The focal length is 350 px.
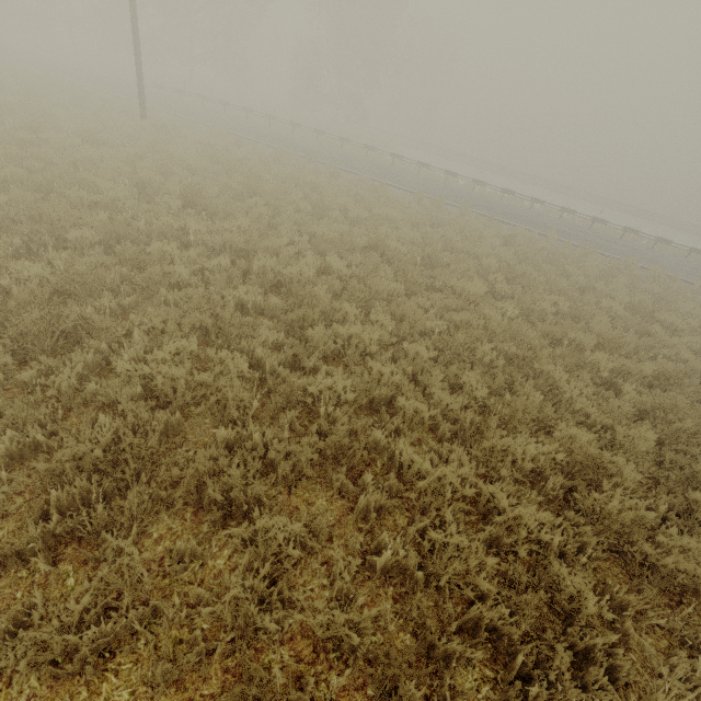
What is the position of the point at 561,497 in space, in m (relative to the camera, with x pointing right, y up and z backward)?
(2.49, -1.74, -4.13)

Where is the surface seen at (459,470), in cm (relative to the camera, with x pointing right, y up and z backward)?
(114, -126, -367)

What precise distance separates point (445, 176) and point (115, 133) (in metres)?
21.4

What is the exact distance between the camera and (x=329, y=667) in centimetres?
265

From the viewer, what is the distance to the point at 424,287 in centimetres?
812

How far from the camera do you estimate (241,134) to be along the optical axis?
67.0 ft

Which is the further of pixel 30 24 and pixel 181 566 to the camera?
pixel 30 24

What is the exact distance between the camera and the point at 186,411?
423 centimetres

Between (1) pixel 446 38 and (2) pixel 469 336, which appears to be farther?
(1) pixel 446 38

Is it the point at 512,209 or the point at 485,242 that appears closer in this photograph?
the point at 485,242

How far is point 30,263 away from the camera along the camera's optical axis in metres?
4.79

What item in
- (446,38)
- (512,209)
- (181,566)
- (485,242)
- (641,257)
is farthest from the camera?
(446,38)

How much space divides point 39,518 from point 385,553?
9.43 ft

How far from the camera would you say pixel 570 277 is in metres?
12.5

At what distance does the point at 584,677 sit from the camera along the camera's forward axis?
2.83 metres

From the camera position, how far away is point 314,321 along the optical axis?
579 cm

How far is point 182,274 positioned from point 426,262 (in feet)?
21.7

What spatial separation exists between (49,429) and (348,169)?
63.9 feet

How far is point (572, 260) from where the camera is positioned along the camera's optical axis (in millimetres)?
14297

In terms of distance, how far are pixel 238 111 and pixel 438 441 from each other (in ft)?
110

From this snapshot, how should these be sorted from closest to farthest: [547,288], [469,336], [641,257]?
[469,336]
[547,288]
[641,257]
